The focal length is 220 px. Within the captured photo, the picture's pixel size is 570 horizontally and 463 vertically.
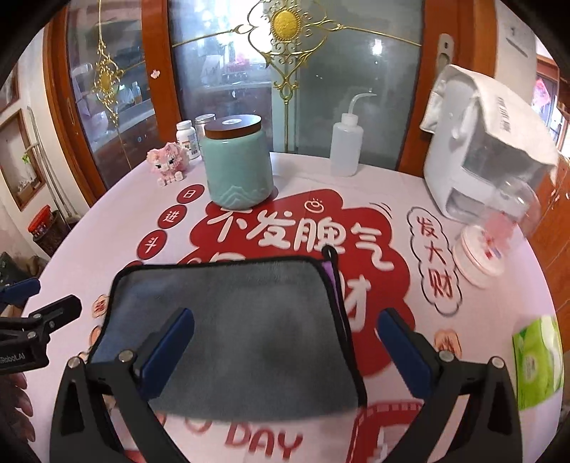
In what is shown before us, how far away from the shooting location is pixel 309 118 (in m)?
0.468

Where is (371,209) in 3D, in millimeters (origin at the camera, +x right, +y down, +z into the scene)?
(149, -63, 357)

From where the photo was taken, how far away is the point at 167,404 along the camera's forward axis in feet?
0.488

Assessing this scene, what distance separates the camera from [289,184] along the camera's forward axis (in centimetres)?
40.2

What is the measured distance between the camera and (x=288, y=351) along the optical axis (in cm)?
19.3

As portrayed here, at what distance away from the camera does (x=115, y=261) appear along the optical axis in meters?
0.278

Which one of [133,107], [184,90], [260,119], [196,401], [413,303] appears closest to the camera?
[196,401]

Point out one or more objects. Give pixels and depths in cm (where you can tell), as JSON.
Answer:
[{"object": "teal jar", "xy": [237, 167], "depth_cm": 29.3}, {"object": "round lidded tub", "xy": [481, 255]}, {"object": "white appliance", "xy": [474, 153]}, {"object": "squeeze bottle", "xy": [346, 142], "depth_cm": 37.7}, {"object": "pink brick pig", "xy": [169, 166], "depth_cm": 39.8}, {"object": "green packet", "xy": [538, 363]}]

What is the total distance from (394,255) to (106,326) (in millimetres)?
406

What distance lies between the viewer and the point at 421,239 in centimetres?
30.9

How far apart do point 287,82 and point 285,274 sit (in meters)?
0.430

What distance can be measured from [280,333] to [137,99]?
1.740 m

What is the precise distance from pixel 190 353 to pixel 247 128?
285 millimetres

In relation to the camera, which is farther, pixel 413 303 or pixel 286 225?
pixel 286 225

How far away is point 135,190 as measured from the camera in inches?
16.42

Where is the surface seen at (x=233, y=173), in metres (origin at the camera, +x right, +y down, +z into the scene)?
(-0.075, -0.103, 0.298)

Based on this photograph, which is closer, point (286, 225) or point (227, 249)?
point (227, 249)

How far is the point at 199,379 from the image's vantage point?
6.60 inches
